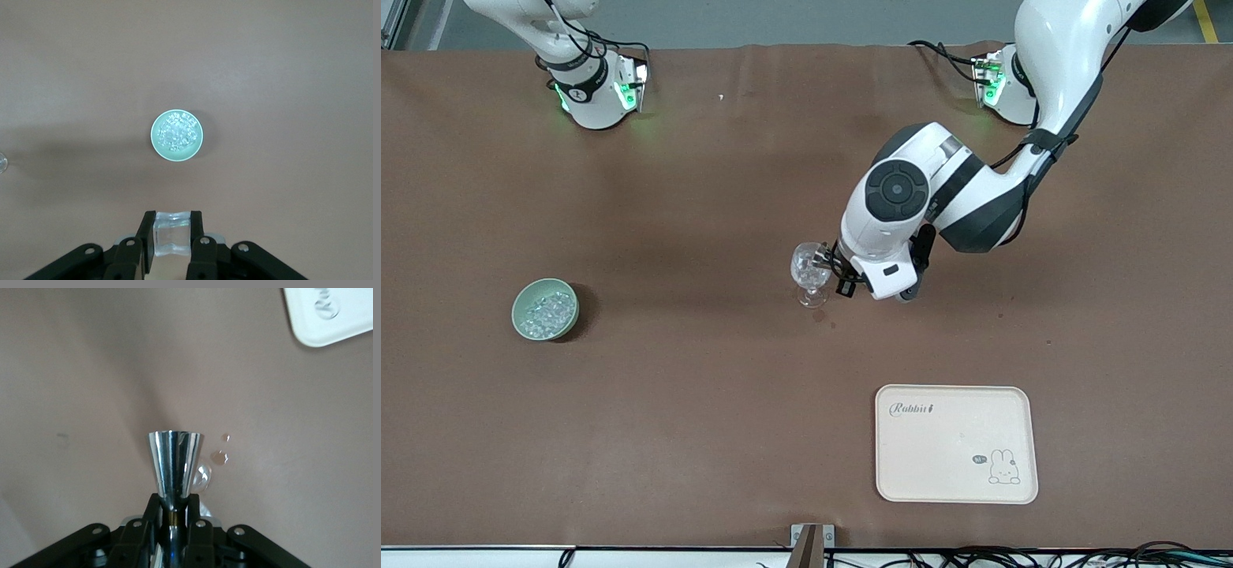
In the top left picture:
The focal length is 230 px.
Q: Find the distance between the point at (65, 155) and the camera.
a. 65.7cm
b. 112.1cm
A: a.
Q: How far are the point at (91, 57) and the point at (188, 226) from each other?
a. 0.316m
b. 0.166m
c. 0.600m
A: c.
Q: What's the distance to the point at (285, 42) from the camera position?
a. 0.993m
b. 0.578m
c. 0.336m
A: b.
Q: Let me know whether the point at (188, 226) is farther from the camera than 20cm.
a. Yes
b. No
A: b.
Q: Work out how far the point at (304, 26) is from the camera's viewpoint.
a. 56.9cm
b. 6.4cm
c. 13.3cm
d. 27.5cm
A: a.
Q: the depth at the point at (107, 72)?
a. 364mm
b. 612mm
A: b.
